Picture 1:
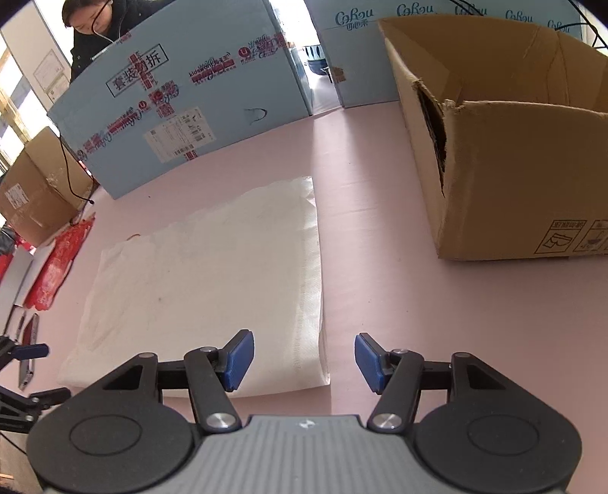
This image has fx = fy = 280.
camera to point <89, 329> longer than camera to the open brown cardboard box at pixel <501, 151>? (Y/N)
Y
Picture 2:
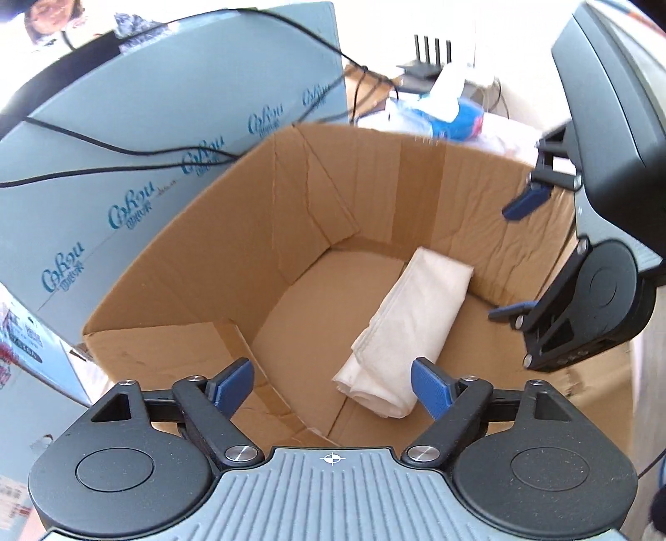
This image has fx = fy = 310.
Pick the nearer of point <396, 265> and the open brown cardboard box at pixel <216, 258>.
open brown cardboard box at pixel <216, 258>
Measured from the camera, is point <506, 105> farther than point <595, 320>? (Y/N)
Y
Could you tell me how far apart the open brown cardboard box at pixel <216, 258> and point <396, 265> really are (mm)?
217
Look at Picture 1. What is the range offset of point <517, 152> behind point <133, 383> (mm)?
26
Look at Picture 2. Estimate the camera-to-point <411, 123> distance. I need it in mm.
456
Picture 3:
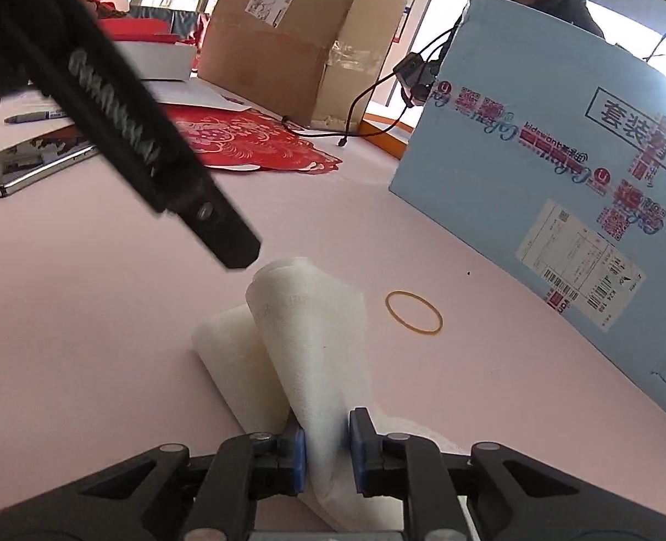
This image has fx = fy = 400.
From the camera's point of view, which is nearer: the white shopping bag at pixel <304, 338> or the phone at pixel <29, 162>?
white shopping bag
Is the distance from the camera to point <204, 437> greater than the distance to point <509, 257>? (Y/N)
N
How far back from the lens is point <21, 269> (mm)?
185
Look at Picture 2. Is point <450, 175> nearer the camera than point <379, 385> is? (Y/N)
N
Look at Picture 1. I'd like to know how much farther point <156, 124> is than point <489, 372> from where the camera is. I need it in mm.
333
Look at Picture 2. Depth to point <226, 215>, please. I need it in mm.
274
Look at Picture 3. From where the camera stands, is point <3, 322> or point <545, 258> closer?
point <3, 322>
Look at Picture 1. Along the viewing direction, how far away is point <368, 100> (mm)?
382
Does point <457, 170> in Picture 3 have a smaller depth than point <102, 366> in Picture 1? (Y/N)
N
